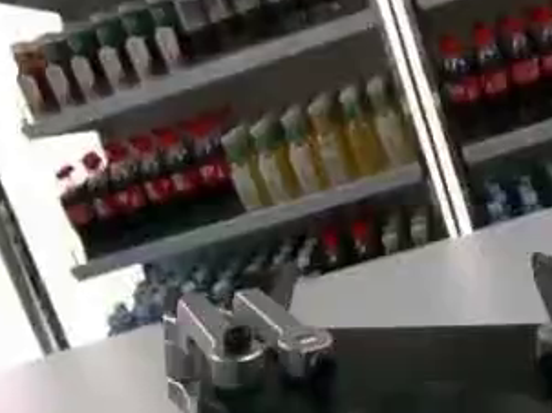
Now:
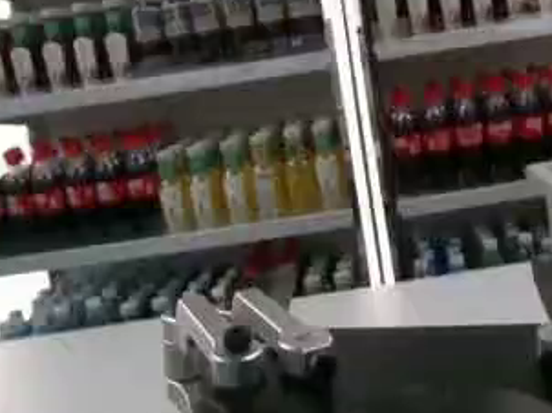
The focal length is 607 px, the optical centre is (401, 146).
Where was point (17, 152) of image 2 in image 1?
[93, 156]
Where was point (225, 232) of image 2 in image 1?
[300, 204]
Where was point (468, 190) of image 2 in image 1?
[533, 127]
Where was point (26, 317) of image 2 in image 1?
[129, 308]
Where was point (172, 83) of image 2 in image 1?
[225, 66]
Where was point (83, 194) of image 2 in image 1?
[160, 187]
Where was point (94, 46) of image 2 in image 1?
[145, 44]
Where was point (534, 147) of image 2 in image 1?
out of view
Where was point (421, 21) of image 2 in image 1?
out of view
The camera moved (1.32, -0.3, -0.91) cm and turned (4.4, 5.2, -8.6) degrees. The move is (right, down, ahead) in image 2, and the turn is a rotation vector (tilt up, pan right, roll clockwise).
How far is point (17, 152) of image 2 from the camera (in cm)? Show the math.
Match in image 1: (93, 156)
Lens distortion: small
Corrected for the turn = (93, 156) rotated by (-4.4, -5.2, 8.6) degrees = (18, 151)
Shift in x = 18 - 17 = 1 px, too small to triangulate
Estimated depth ~ 145.7 cm
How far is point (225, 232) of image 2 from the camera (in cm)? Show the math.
Match in image 1: (300, 204)
Lens distortion: small
Corrected for the turn = (300, 204) rotated by (-4.4, -5.2, 8.6) degrees = (230, 232)
Shift in x = 230 - 225 = 5 px, too small to triangulate
Estimated depth ~ 134.8 cm
